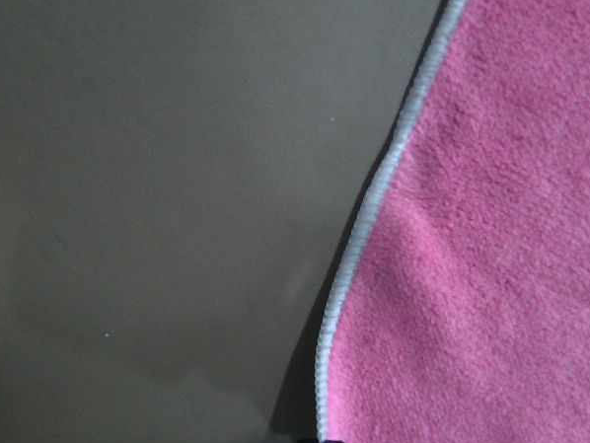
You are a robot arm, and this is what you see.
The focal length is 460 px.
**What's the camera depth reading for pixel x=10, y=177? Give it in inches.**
6.1 inches.

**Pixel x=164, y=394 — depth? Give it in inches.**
6.6 inches.

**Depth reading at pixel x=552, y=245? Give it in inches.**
6.7 inches.

